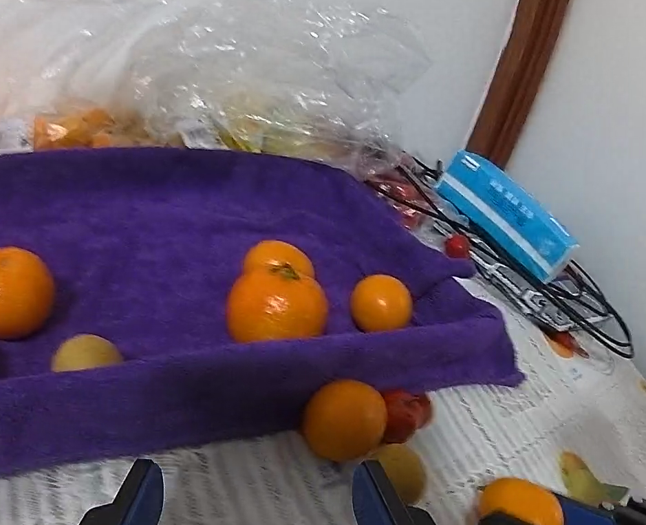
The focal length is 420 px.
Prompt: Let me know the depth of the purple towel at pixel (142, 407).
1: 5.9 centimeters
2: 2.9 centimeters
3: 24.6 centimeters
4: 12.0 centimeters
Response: 4

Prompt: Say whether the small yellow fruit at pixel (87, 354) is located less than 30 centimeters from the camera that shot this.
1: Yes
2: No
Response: 1

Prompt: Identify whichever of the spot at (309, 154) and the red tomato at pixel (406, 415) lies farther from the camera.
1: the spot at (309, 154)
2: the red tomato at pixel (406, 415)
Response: 1

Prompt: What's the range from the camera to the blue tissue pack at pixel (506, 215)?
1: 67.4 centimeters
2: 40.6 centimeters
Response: 2

